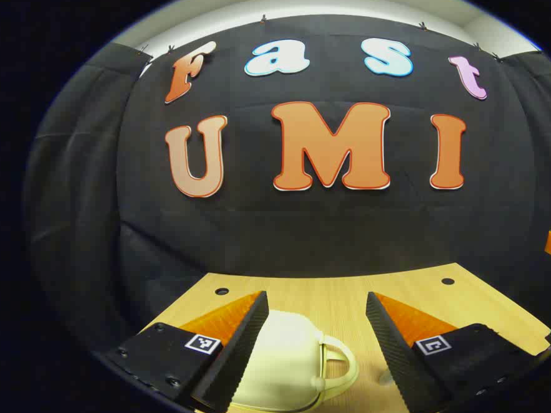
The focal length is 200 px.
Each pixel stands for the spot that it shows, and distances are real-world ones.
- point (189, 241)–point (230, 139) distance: 18 inches
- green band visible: false
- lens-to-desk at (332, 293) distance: 24 inches
